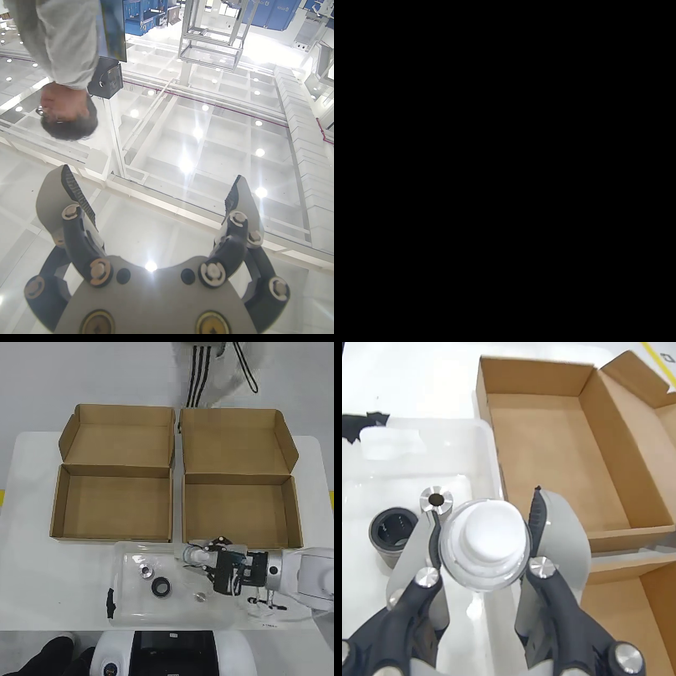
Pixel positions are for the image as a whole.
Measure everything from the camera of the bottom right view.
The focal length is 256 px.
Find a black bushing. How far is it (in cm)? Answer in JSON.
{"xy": [392, 530], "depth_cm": 28.3}
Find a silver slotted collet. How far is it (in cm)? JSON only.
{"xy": [435, 500], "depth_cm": 29.6}
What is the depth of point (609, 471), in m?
0.416
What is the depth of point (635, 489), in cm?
36.7
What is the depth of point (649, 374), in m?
0.464
